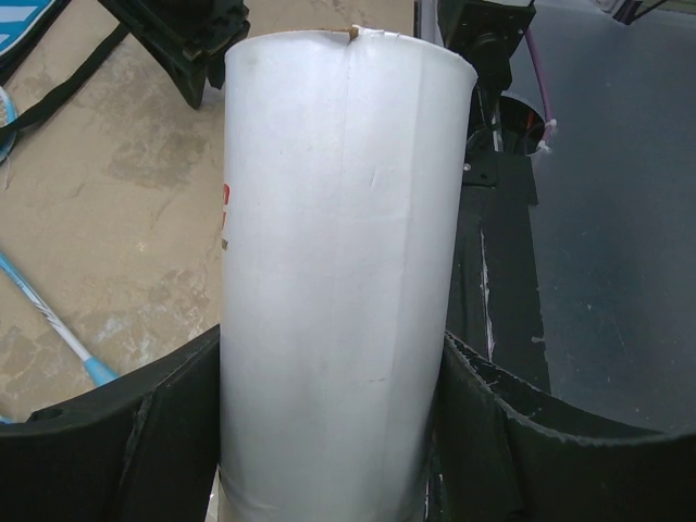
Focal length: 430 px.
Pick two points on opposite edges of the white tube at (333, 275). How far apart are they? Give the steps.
True size ≈ 5.4 cm
Edge pixels: (223, 273), (449, 278)
Apparent size = √((449 − 223)² + (278 − 273)²) = 226 px
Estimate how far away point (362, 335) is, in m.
0.09
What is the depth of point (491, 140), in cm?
45.3
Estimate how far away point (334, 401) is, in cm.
9.1
